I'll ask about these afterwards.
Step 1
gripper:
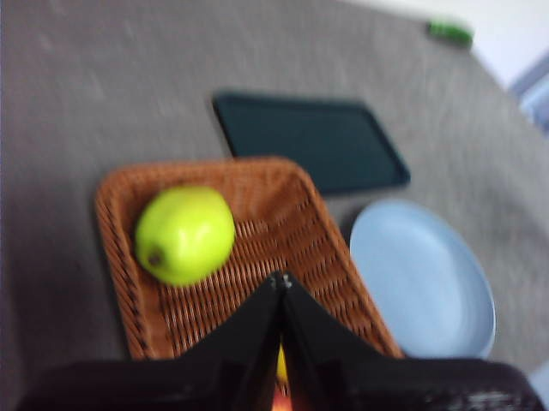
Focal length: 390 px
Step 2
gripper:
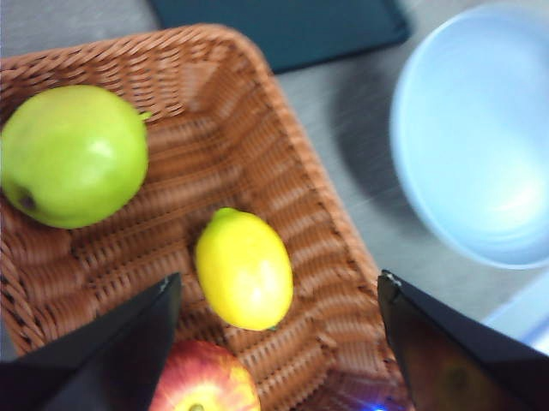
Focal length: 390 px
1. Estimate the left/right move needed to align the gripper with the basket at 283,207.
Right: 2 mm
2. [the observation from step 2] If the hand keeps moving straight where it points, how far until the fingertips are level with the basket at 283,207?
152 mm
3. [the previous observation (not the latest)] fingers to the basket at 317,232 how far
239 mm
